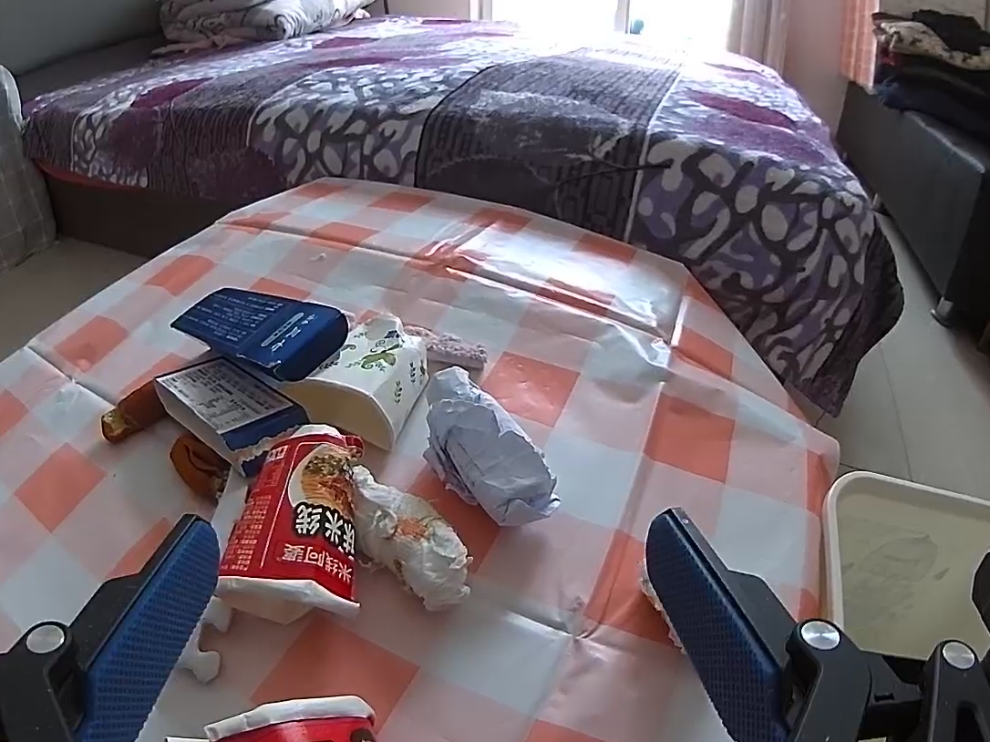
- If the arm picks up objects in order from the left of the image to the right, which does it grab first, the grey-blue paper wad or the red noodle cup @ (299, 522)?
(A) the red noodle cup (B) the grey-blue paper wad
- (A) the red noodle cup
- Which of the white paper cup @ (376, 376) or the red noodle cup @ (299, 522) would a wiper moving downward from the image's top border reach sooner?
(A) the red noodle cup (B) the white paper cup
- (B) the white paper cup
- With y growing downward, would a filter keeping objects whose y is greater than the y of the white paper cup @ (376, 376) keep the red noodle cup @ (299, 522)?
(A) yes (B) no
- (A) yes
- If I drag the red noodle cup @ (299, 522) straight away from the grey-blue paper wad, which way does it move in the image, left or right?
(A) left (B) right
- (A) left
